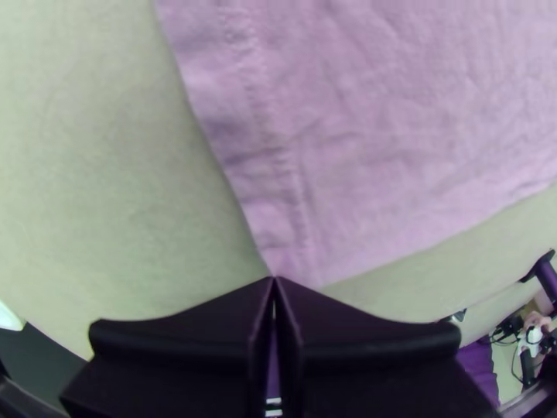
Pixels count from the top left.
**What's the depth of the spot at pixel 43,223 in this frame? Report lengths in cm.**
9.5 centimetres

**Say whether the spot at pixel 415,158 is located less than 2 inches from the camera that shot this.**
Nope

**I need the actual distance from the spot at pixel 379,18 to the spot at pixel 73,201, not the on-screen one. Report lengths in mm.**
134 millimetres

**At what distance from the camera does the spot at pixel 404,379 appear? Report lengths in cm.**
3.6 centimetres

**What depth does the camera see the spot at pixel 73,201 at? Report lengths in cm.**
9.0 centimetres

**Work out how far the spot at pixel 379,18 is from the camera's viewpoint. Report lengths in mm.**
62 millimetres

